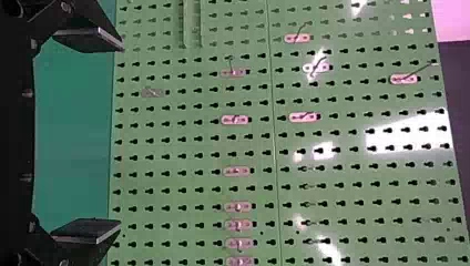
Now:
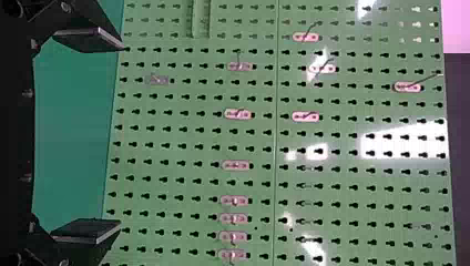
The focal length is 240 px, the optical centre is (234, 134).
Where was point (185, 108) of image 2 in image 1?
[182, 118]
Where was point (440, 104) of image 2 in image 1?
[439, 93]
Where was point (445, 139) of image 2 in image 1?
[447, 128]
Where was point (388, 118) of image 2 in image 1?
[387, 111]
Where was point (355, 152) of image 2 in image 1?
[355, 149]
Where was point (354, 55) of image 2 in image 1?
[347, 52]
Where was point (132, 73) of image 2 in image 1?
[128, 88]
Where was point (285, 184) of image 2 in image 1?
[287, 186]
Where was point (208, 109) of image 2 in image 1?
[205, 117]
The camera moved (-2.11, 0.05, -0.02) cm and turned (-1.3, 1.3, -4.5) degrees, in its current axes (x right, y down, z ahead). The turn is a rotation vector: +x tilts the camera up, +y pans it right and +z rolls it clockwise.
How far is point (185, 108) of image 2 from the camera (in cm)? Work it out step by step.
Same point in image 1: (182, 118)
Lens distortion: small
With the camera's turn undone = (182, 118) rotated by (1.3, -1.3, 4.5) degrees = (178, 108)
Disparity in x = 178 − 185 = -7 px, too small to triangulate
Depth by eye ≈ 72.3 cm
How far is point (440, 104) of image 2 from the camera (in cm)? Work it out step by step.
Same point in image 1: (439, 93)
Lens distortion: small
With the camera's turn undone = (439, 93) rotated by (1.3, -1.3, 4.5) degrees = (433, 104)
Disparity in x = 433 − 440 = -7 px, too small to triangulate
Depth by eye ≈ 71.5 cm
